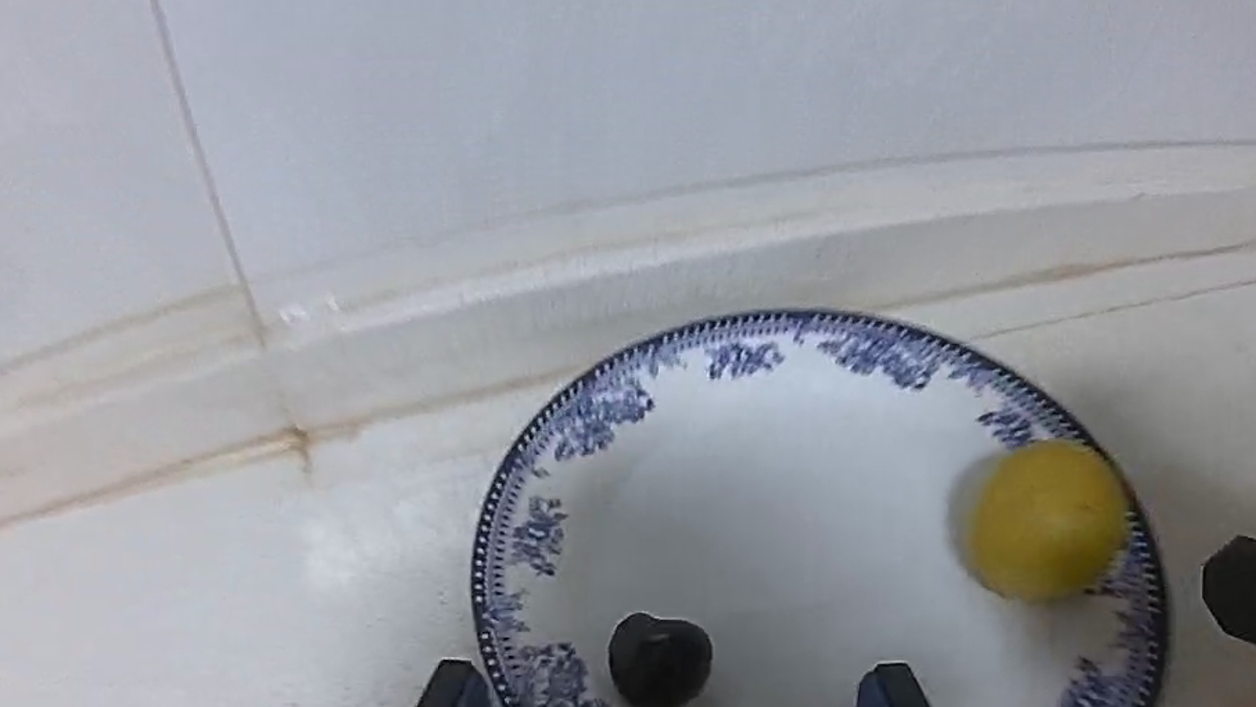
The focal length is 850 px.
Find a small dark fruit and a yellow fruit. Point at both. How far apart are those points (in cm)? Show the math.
Small dark fruit: pixel (659, 661), depth ≈ 22.0 cm
Yellow fruit: pixel (1047, 519), depth ≈ 22.4 cm
Offset across the image ≈ 11.5 cm
Depth offset = 22.4 - 22.0 = 0.4 cm
Distance = √(offset across the image² + depth offset²) = √(11.5² + 0.4²) = 11.5 cm
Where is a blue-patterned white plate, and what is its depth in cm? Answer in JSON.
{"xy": [795, 481], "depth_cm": 28.6}
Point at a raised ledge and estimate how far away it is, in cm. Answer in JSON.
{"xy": [822, 232], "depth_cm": 31.7}
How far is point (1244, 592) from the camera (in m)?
0.124
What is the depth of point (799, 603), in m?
0.254
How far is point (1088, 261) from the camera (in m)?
0.373
